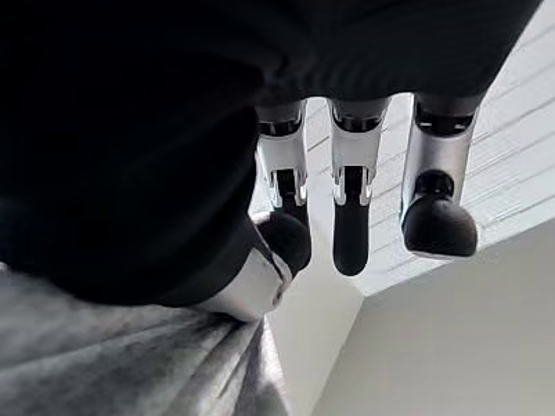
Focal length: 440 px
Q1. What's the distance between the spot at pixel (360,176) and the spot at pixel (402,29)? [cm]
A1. 8.7 cm

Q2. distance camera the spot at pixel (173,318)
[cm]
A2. 9.0 cm

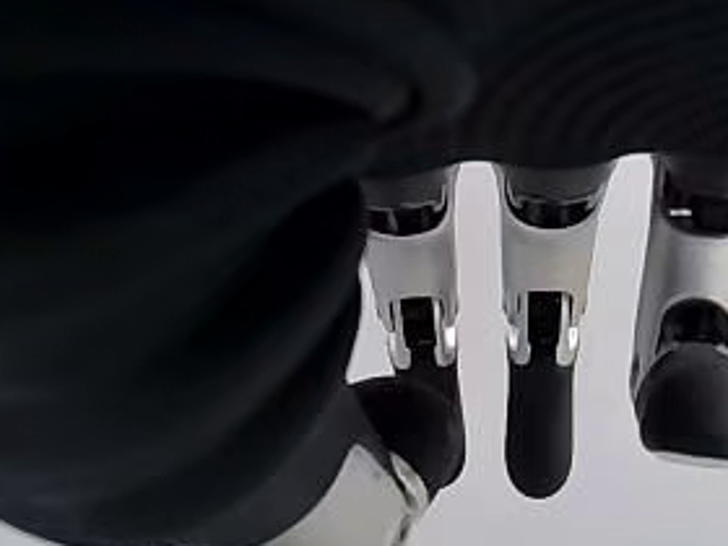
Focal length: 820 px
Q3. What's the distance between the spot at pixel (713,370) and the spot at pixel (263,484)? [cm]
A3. 6.8 cm

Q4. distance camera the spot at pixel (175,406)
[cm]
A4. 6.8 cm

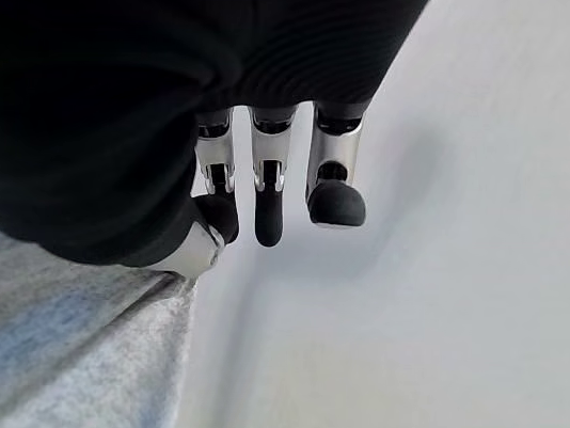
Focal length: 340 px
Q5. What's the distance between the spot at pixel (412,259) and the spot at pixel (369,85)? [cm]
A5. 26.1 cm

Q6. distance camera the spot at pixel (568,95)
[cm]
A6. 31.0 cm

